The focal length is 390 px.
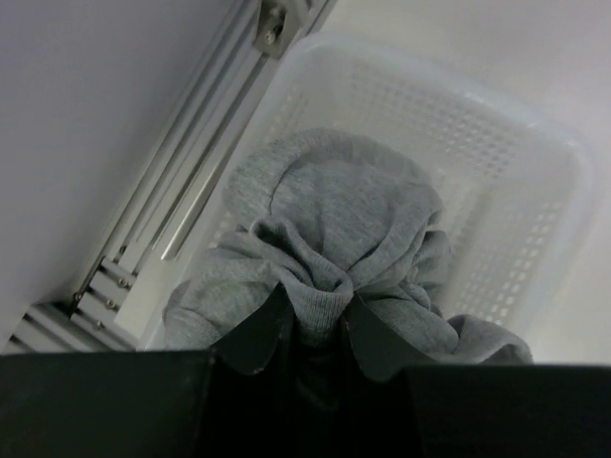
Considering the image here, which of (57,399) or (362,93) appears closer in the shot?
(57,399)

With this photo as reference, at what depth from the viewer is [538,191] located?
1.067 ft

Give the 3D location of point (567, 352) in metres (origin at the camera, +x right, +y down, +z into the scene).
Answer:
(0.254, 0.120, 0.371)

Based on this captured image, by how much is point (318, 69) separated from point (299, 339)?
0.962ft

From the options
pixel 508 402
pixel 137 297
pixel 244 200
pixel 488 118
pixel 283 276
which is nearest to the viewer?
pixel 508 402

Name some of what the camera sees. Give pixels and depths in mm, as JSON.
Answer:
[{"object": "white basket", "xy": [530, 191], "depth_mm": 336}, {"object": "grey knit garment", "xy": [339, 221], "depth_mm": 128}]

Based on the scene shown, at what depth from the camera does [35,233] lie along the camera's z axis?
40.4cm

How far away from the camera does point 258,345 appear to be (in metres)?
0.081

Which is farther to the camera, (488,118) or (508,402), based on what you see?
(488,118)

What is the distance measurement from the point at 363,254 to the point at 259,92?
327mm

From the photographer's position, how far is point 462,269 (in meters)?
0.387

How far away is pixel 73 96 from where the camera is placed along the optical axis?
0.361 m

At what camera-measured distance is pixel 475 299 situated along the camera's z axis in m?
0.343

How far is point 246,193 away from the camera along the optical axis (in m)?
0.136

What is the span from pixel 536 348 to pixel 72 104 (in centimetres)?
49.7

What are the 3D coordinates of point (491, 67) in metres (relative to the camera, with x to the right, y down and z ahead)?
(0.196, -0.170, 0.408)

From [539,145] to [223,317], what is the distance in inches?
11.69

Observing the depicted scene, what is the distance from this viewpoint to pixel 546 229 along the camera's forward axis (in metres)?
0.297
